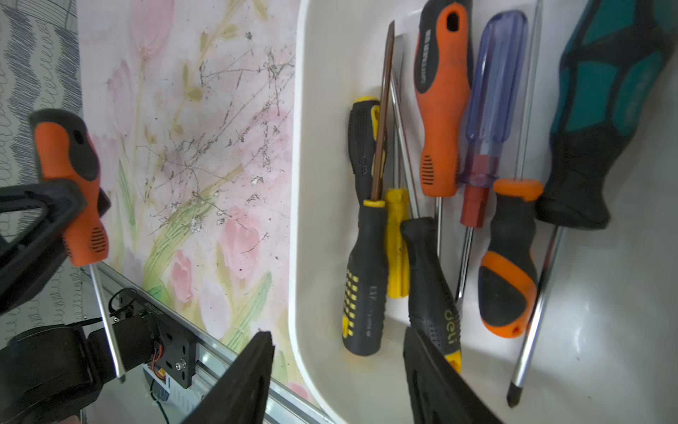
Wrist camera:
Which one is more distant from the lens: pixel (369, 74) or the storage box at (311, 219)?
My answer is pixel (369, 74).

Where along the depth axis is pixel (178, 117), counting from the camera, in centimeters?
Somewhere near 29.6 centimeters.

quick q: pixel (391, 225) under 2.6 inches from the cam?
no

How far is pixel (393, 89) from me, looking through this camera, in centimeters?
It's 16.0 centimeters away.

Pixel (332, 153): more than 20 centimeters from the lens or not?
no

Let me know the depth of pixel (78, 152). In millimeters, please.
Approximately 136 millimeters.

